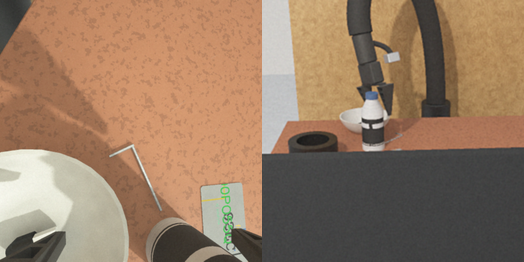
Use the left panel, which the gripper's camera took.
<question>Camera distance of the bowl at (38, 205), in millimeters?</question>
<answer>161 mm or so.</answer>
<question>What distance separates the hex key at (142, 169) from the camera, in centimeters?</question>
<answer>That's 18.6 cm.</answer>
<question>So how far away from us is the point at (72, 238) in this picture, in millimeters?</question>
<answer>The depth is 165 mm.</answer>
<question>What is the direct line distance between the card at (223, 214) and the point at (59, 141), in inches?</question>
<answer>My estimate is 7.4 in.</answer>
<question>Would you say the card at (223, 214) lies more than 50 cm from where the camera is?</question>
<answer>No.</answer>
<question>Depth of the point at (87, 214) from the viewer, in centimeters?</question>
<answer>About 16.5 cm.</answer>
